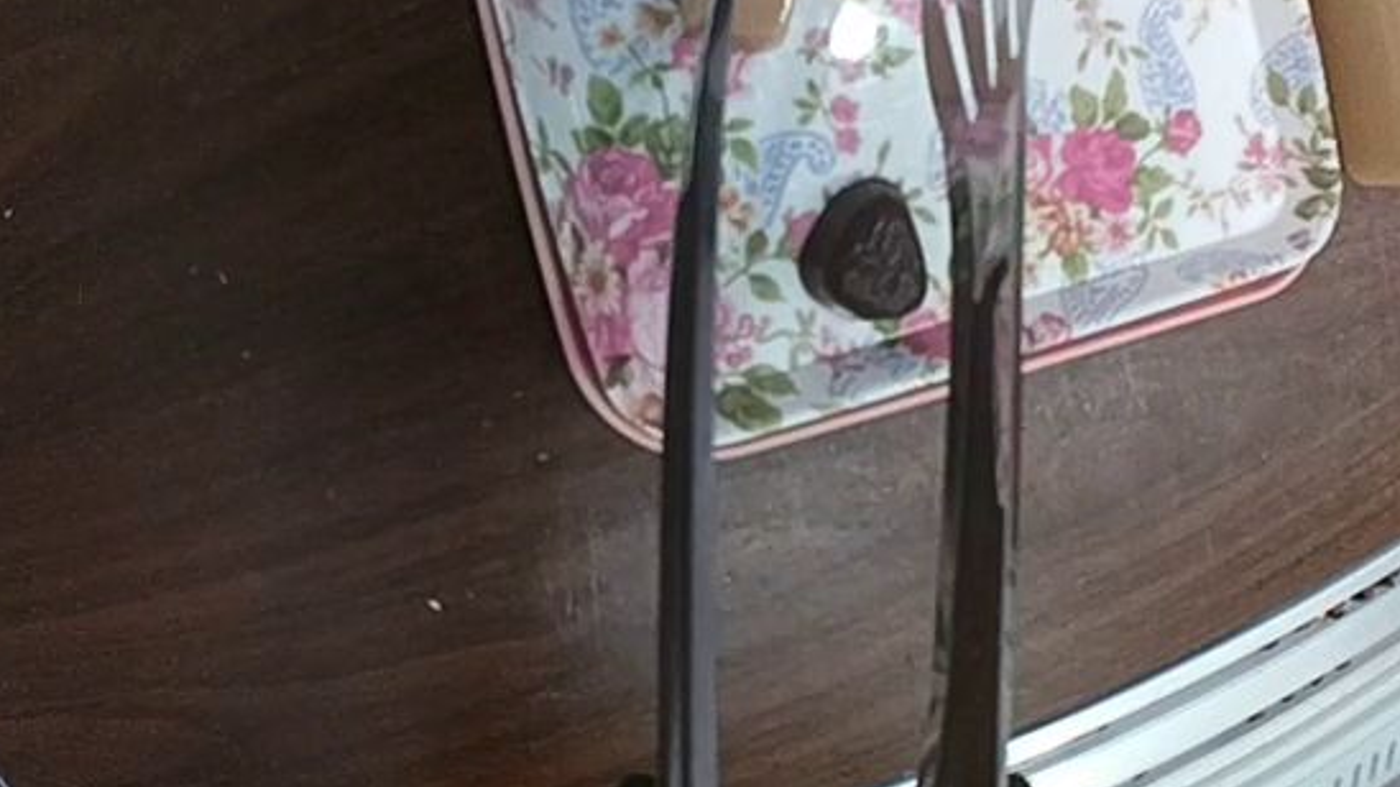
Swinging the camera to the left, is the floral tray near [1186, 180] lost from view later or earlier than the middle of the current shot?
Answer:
Earlier.
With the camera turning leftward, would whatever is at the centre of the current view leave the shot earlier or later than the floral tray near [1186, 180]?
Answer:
Later.
